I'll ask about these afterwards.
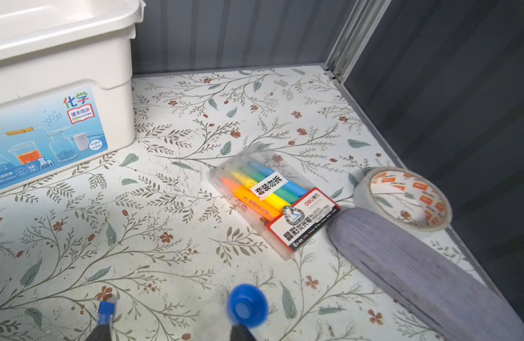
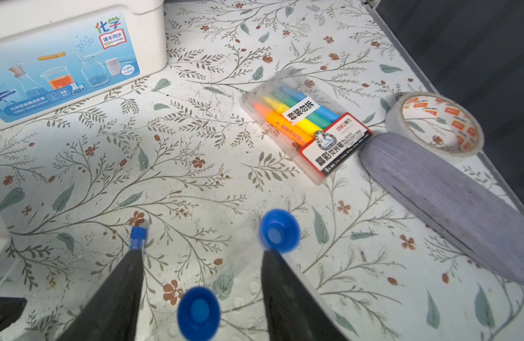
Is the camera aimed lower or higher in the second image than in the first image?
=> lower
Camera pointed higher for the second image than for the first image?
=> no
